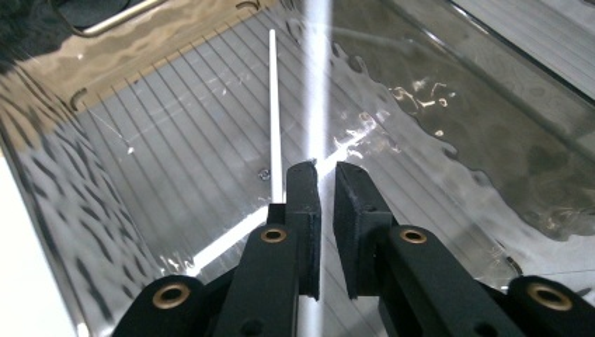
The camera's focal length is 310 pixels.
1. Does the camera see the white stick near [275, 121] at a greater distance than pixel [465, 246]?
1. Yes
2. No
1
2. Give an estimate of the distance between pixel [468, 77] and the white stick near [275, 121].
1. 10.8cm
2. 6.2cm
1
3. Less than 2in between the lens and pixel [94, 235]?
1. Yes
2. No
2
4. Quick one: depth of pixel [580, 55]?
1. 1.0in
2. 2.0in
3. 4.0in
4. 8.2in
4
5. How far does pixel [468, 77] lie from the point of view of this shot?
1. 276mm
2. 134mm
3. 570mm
2
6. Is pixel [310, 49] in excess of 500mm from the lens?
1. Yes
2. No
2
